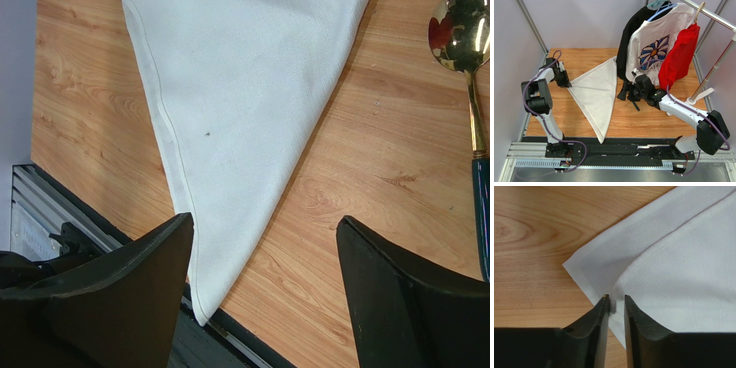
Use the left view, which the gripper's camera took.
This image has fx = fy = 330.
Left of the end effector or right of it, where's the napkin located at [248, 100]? left
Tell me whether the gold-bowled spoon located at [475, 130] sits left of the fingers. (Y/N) N
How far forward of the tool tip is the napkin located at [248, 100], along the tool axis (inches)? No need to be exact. 7 inches
